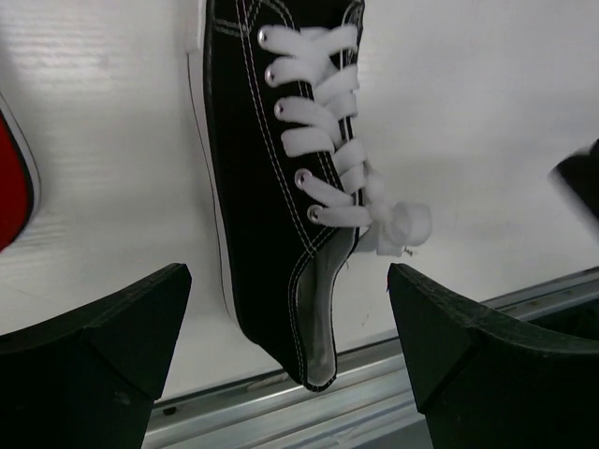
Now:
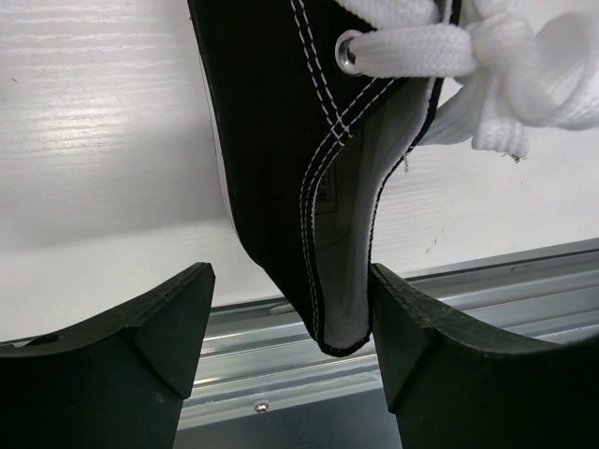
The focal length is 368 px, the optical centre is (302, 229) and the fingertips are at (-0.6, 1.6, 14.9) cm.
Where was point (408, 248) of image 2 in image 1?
[350, 322]
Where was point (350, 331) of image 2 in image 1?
[323, 374]
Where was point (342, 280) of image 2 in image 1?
[311, 343]
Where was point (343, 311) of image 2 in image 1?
[316, 363]
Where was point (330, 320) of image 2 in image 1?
[309, 368]
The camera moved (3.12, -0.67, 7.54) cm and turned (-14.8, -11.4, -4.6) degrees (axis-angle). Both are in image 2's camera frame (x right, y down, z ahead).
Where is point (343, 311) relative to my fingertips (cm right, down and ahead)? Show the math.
Same point in image 1: (316, 363)
Lens distortion: small
With the camera's turn undone = (316, 363) rotated by (14.8, 11.4, 4.6) degrees = (381, 268)
Parallax in y = 268 - 311 = -43 px
Pixels from centre = 268 - 229 = 39 px
Depth = (focal length × move down - pixels from centre × move ahead) / parallax = (368 × (-0.67) - 39 × 7.54) / (-43) = (-246.56 - 294.06) / (-43) = -540.62 / (-43) = 12.6 cm
Right of the camera = (x - centre x) × depth / focal length = (343 - 302) × 12.6 / 368 = 1.4 cm
Down from the camera = (y - centre y) × depth / focal length = (311 - 229) × 12.6 / 368 = 2.8 cm
From the fingertips = (right, down, depth) - fingertips = (1.4, 2.8, 12.6) - (-0.6, 1.6, 14.9) = (2.0, 1.2, -2.3) cm
If I closed now, would that point be between the fingertips? maybe
